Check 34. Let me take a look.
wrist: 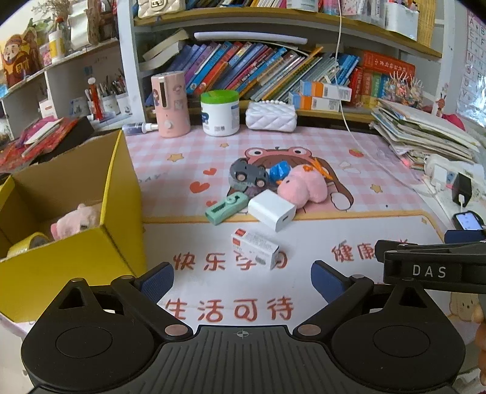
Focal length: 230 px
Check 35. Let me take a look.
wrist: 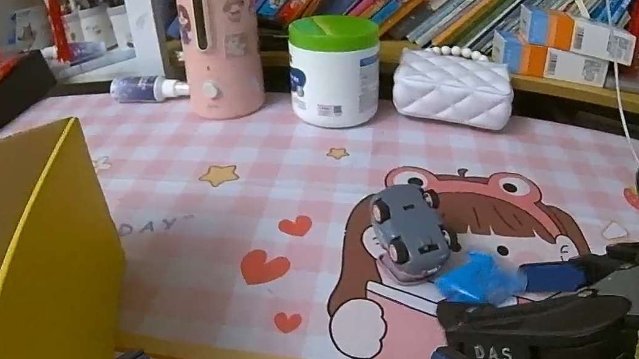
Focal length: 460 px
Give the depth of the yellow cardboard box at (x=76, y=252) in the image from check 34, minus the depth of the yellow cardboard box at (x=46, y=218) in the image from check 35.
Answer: -48 mm
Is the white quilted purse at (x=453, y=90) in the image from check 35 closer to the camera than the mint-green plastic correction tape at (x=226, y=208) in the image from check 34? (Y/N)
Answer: N
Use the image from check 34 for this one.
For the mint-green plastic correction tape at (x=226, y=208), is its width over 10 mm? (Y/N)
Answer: Y
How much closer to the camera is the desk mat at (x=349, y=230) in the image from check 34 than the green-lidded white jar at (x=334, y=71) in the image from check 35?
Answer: 115 mm
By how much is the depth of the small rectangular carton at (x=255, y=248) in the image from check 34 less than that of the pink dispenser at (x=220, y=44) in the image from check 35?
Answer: 186 mm
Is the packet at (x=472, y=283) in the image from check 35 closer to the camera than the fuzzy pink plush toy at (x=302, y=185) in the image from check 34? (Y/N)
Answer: Y
